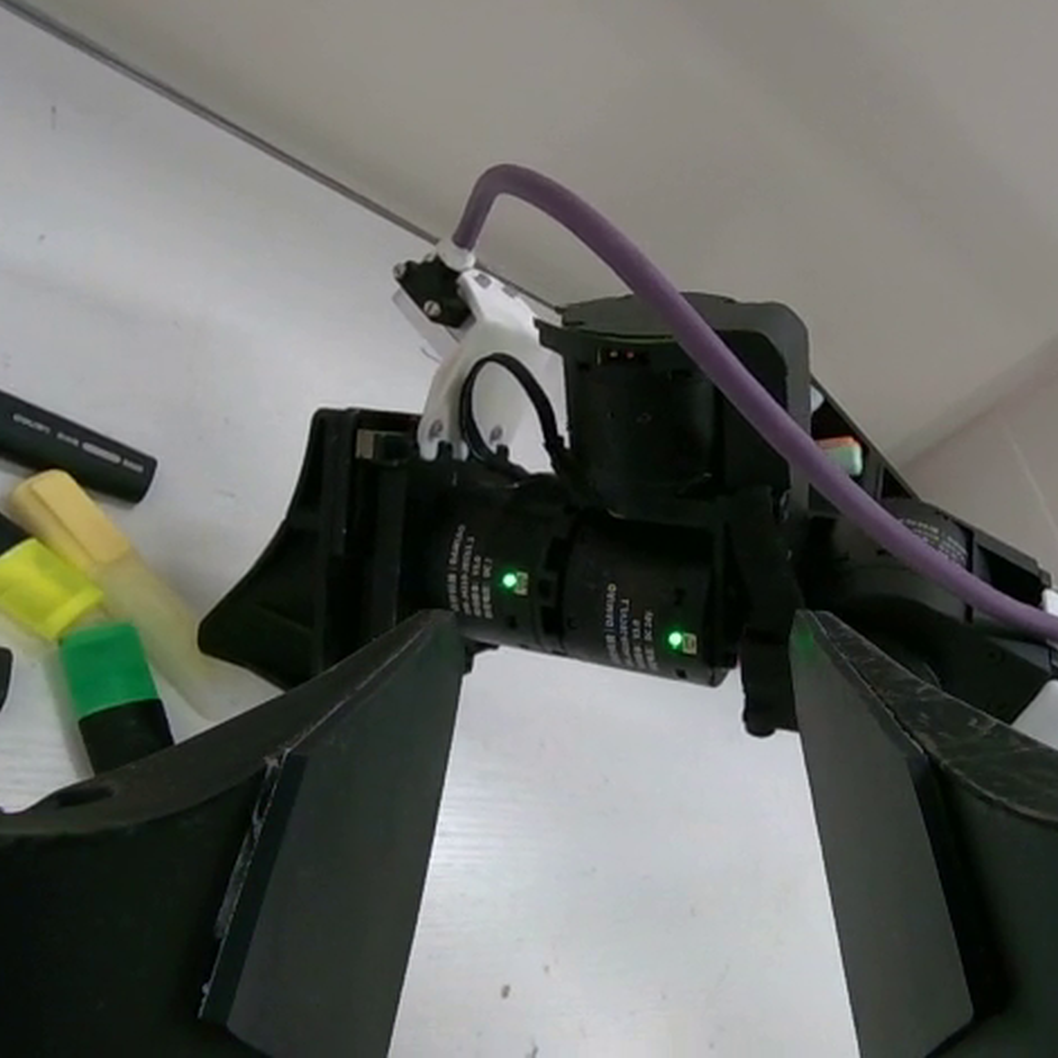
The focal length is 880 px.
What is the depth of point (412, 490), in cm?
28.4
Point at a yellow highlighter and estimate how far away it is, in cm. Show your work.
Position in the image: (50, 502)
Edge pixels: (28, 480), (207, 672)
Size in pixels = sqrt((207 - 28)^2 + (672 - 480)^2) = 262 px
Actual size: about 9.6 cm
Distance from the camera = focal length * actual size / size in pixels = 880 * 9.6 / 262 = 32.2 cm
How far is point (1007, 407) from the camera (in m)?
0.960
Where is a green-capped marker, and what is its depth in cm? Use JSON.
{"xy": [120, 710], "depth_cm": 30.4}
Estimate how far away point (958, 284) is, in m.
0.800
